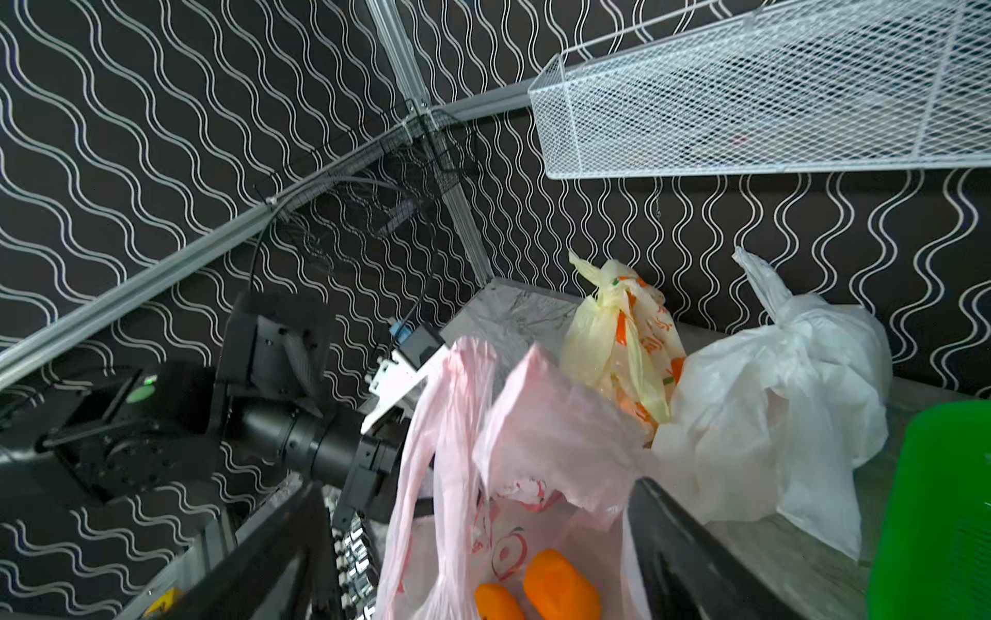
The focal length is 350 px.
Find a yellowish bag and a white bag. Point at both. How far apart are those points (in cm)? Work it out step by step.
Yellowish bag: at (604, 352), depth: about 43.1 cm
White bag: at (769, 435), depth: about 31.4 cm
Offset across the image: about 12.2 cm
Depth offset = 43.1 - 31.4 = 11.7 cm
Distance = sqrt(offset across the image^2 + depth offset^2) = sqrt(12.2^2 + 11.7^2) = 16.9 cm
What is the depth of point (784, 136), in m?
0.28
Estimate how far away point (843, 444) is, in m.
0.26
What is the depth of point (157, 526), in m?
0.58
